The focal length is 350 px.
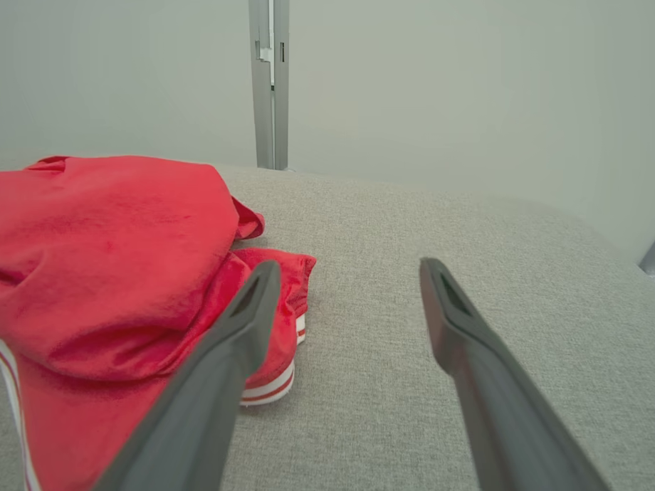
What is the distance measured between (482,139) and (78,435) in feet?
2.643

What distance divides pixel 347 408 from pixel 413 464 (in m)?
0.045

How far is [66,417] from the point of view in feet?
0.510

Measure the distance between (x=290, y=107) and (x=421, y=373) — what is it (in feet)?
2.191

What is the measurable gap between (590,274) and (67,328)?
1.376ft

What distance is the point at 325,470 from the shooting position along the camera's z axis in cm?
18.0

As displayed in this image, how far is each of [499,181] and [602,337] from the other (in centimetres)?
60.1

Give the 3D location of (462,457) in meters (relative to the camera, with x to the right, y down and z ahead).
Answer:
(0.074, 0.116, 0.188)

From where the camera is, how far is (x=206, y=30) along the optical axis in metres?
0.683

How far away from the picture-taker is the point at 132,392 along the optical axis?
0.166 meters

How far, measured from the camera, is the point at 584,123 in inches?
27.77

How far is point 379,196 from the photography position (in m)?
0.445

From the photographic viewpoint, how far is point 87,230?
7.71 inches

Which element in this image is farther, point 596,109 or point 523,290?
point 596,109

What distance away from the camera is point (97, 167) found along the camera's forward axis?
0.244 metres

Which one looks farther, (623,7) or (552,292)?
(623,7)

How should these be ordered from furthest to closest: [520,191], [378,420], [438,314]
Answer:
[520,191] → [378,420] → [438,314]

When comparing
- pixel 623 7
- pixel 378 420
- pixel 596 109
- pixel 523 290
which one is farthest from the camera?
pixel 596 109

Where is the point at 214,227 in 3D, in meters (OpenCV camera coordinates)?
(-0.069, -0.011, 0.216)

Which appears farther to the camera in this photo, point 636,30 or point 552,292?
point 636,30

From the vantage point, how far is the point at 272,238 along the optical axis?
0.331m

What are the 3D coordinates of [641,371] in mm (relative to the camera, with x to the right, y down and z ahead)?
(228, 92, 242)

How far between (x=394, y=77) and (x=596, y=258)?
0.508m
